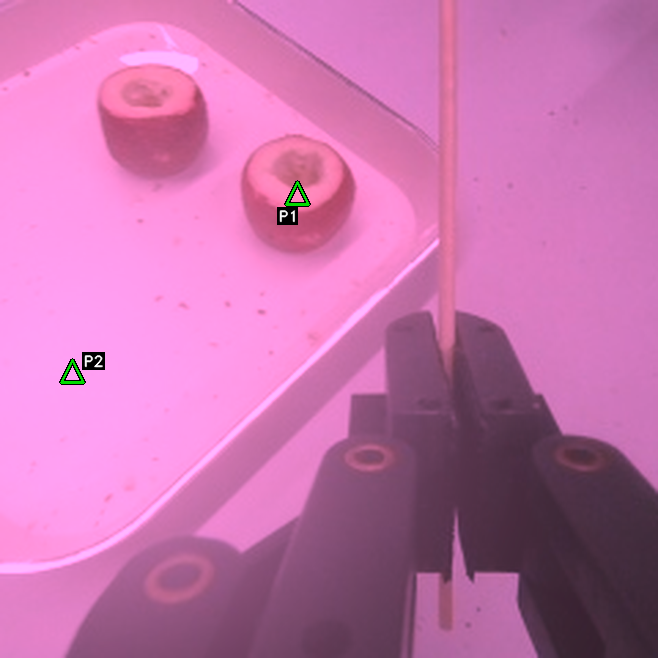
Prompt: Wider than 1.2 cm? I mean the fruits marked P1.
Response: yes

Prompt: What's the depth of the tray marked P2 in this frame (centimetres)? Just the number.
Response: 14.5

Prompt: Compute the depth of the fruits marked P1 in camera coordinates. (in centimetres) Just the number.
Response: 15.4

